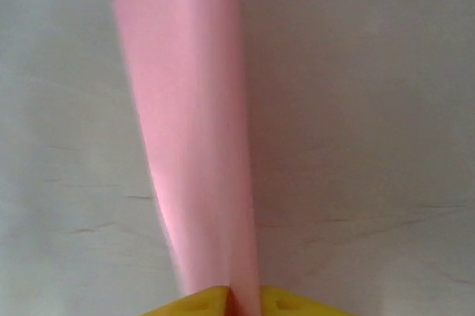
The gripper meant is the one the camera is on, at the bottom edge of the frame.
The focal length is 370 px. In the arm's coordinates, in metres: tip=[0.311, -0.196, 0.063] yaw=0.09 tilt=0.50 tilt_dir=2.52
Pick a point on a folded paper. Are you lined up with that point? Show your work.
Folded paper: pixel (193, 130)
Where the gripper would land: (241, 305)
Offset right in the image ≈ -0.038 m
Offset up in the image ≈ 0.043 m
Image right, in the arm's axes = (cos(yaw), sin(yaw)) = (cos(0.09), sin(0.09)) = (0.996, 0.090)
Image up, in the arm's axes = (-sin(yaw), cos(yaw)) = (-0.090, 0.996)
Move = offset right * image right + offset up * image up = -0.038 * (0.996, 0.090) + 0.043 * (-0.090, 0.996) = (-0.042, 0.039) m
Target = tip + move = (0.311, -0.196) + (-0.042, 0.039) = (0.269, -0.157) m
Distance to move = sqrt((-0.042)^2 + 0.039^2) = 0.057 m
Lined up (within 0.02 m)? 0.057 >= 0.02, so no
